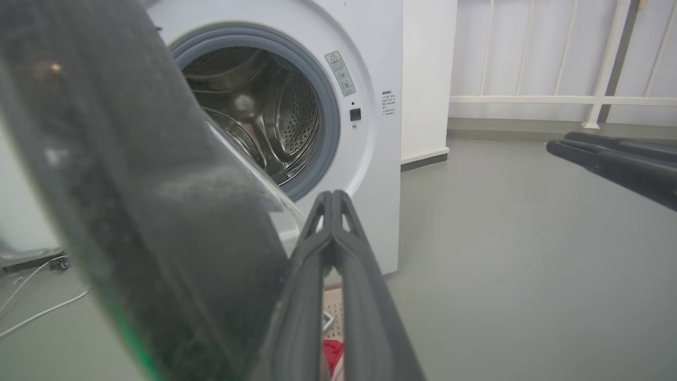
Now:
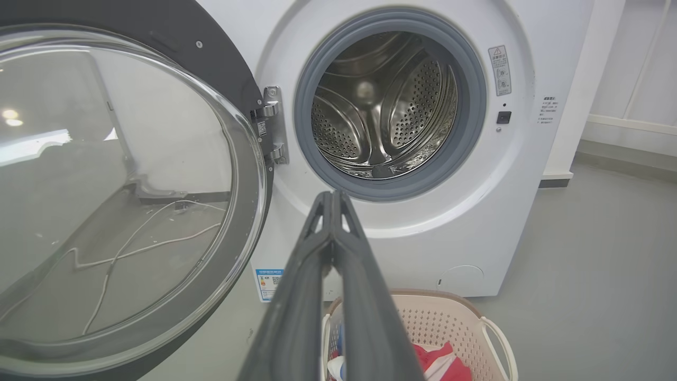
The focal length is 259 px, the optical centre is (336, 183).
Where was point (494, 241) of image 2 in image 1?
[380, 223]
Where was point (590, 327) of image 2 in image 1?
[474, 275]
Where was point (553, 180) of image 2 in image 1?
[435, 156]
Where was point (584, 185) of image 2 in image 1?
[461, 156]
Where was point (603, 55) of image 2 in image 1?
[449, 46]
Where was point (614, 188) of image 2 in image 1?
[482, 154]
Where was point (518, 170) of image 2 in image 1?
[380, 158]
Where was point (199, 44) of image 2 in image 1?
out of view
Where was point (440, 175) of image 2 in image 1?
[316, 176]
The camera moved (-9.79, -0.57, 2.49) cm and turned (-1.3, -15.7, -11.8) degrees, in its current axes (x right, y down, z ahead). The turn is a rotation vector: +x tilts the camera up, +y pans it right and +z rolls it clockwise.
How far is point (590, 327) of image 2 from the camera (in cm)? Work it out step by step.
In image 1: (474, 275)
Lens distortion: too large to triangulate
Depth ≈ 58.9 cm
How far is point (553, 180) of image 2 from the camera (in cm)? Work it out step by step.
In image 1: (435, 156)
Lens distortion: too large to triangulate
Depth ≈ 115.8 cm
